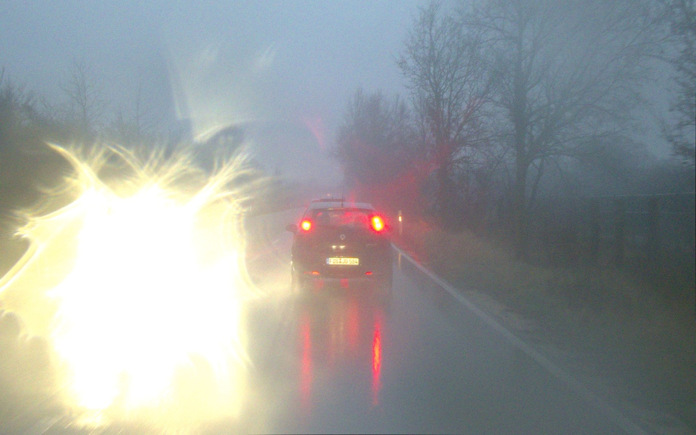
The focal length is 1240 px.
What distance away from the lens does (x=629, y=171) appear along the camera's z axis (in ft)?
104

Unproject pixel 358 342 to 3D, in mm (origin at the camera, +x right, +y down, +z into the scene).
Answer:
(197, 1975, 19178)

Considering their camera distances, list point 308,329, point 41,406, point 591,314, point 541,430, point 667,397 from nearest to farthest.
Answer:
1. point 541,430
2. point 41,406
3. point 667,397
4. point 591,314
5. point 308,329

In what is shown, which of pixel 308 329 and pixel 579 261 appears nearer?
pixel 308 329

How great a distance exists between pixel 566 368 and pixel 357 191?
8.69 metres

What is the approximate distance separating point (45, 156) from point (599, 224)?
21321mm

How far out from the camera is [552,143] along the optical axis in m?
34.6

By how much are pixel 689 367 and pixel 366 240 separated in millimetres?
8648

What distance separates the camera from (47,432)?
7954mm

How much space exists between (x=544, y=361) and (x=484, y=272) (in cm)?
1428

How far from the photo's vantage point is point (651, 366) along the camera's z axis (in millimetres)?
11375

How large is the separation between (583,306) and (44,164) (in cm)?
3110

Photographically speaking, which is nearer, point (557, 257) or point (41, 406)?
point (41, 406)

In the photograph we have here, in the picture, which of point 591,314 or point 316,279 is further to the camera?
point 316,279

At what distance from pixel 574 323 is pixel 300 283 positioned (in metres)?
5.08

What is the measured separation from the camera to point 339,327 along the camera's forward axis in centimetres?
1921

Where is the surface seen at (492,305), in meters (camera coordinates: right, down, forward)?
(2.17, 1.35, 18.31)

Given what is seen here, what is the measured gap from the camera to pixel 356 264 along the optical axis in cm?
1924

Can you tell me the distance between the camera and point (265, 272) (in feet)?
63.5

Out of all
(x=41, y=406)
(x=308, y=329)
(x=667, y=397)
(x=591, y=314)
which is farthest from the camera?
(x=308, y=329)

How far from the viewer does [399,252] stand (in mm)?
19218

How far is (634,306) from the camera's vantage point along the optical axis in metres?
16.3

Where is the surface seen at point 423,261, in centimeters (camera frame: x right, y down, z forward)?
(121, 75, 1931)
